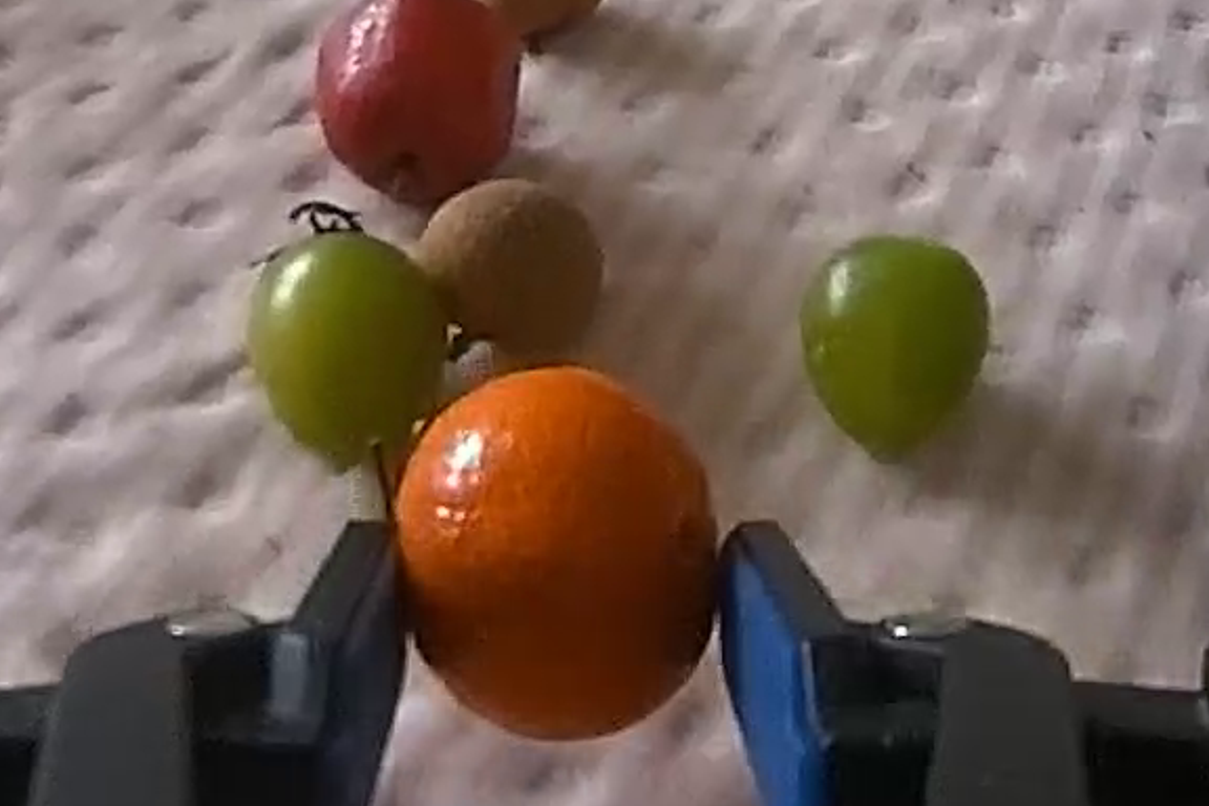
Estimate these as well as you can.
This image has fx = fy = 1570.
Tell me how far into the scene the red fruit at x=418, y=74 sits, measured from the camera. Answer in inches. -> 9.7 in
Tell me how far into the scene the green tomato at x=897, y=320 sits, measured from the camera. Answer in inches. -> 8.2 in
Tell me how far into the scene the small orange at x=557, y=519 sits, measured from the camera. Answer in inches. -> 5.3 in
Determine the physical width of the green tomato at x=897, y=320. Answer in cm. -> 2.8 cm
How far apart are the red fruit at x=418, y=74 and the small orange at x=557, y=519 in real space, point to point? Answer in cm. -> 12.2 cm
